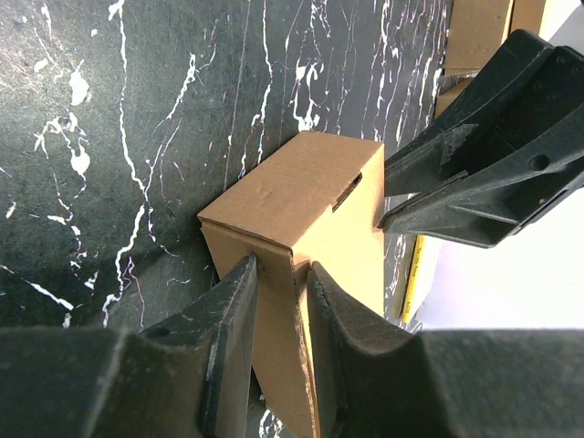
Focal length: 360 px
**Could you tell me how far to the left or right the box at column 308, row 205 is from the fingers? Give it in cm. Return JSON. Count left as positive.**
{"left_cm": -1.1}

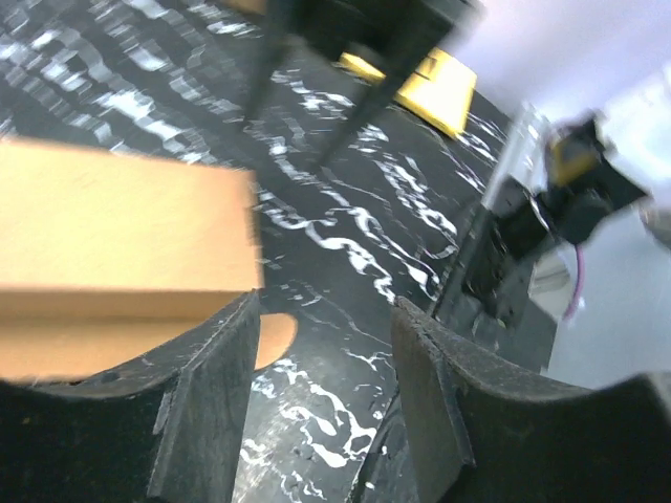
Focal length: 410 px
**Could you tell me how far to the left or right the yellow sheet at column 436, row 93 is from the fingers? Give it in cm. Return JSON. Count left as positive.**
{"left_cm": -13.5}

